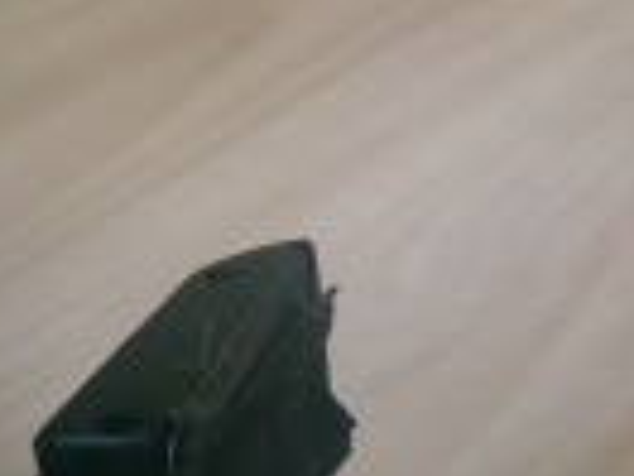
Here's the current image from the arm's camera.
3D dist point column 156, row 79 to point column 420, row 314 ... 0.085m
3D dist point column 381, row 387 to point column 184, row 238 ... 0.054m
3D dist point column 549, row 213 to point column 458, row 305 ... 0.031m
estimated depth of point column 458, row 305 ... 0.224m
point column 184, row 238 distance from lens ... 0.238m
point column 549, row 213 z distance from camera ... 0.233m
viewer distance to point column 381, row 387 ... 0.217m
lens-to-point column 401, row 31 distance ... 0.262m
